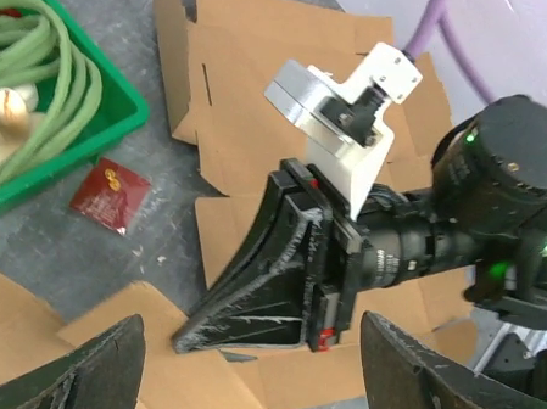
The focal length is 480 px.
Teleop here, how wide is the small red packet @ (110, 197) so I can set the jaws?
About 2.3 inches, judging by the image.
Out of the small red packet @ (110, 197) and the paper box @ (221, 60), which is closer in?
The small red packet is the nearer one.
